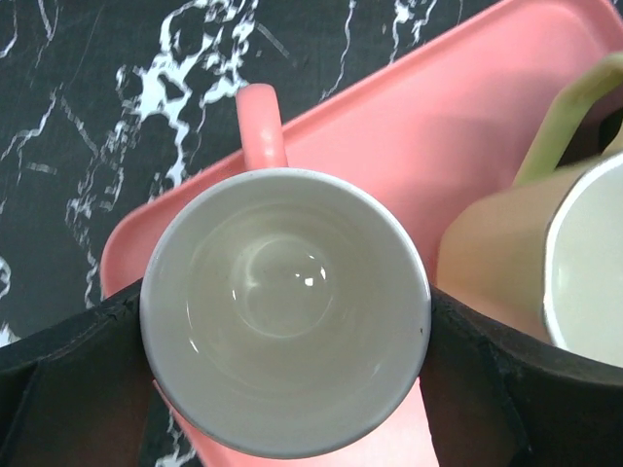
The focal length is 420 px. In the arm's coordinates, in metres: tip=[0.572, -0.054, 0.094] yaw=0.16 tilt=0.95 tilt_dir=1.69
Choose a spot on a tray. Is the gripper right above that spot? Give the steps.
Tray: pixel (431, 125)
Where the gripper would land: (287, 287)
Error right in the picture ~ 0.080 m
Error up in the picture ~ 0.083 m
Picture right, in the arm's axes = (cos(yaw), sin(yaw)) = (cos(0.16), sin(0.16)) = (0.987, 0.159)
Picture up, in the arm's axes = (-sin(yaw), cos(yaw)) = (-0.159, 0.987)
Move = error right * picture right + error up * picture up = 0.080 * (0.987, 0.159) + 0.083 * (-0.159, 0.987) = (0.066, 0.095) m
Goal = tip + move = (0.572, -0.054) + (0.066, 0.095) = (0.638, 0.041) m
Length of the move = sqrt(0.066**2 + 0.095**2) = 0.116 m
Lined up (within 0.02 m)? 0.116 >= 0.02, so no
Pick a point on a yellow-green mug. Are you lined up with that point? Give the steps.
Yellow-green mug: pixel (578, 253)
Where the gripper would land: (287, 287)
Error right in the picture ~ 0.094 m
Error up in the picture ~ 0.012 m
Picture right, in the arm's axes = (cos(yaw), sin(yaw)) = (cos(0.16), sin(0.16)) = (0.987, 0.159)
Picture up, in the arm's axes = (-sin(yaw), cos(yaw)) = (-0.159, 0.987)
Move = error right * picture right + error up * picture up = 0.094 * (0.987, 0.159) + 0.012 * (-0.159, 0.987) = (0.091, 0.027) m
Goal = tip + move = (0.572, -0.054) + (0.091, 0.027) = (0.663, -0.027) m
Length of the move = sqrt(0.091**2 + 0.027**2) = 0.095 m
Lined up (within 0.02 m)? 0.095 >= 0.02, so no
